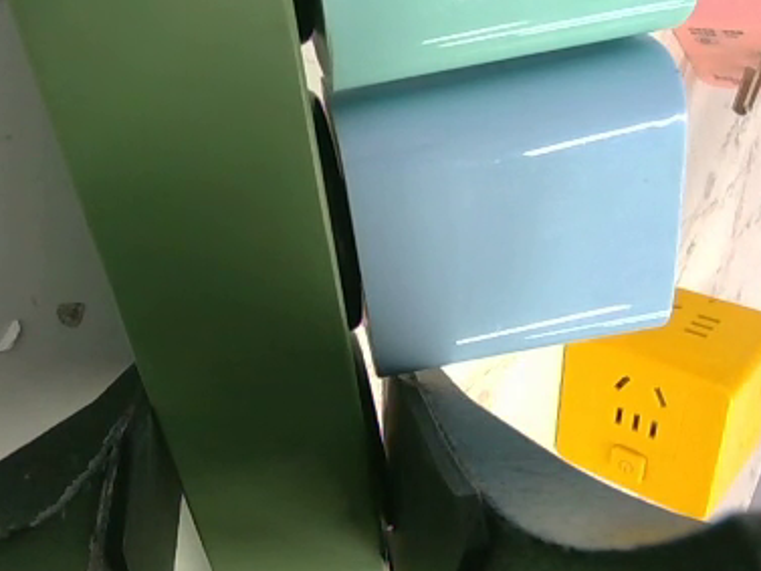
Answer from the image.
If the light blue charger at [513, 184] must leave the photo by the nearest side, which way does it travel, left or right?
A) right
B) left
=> A)
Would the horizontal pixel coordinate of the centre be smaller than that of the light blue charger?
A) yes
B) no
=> A)
